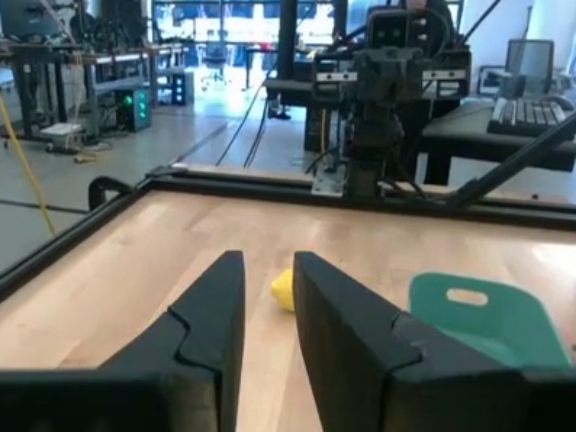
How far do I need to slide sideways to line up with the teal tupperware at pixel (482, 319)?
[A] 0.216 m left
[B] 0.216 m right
[B]
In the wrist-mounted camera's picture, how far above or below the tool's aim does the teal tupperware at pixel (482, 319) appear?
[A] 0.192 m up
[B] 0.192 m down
[B]
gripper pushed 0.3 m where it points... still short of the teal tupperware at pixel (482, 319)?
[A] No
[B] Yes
[A]
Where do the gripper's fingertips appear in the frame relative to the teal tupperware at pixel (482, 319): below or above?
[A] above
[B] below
[A]
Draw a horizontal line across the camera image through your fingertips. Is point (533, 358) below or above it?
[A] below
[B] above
[A]
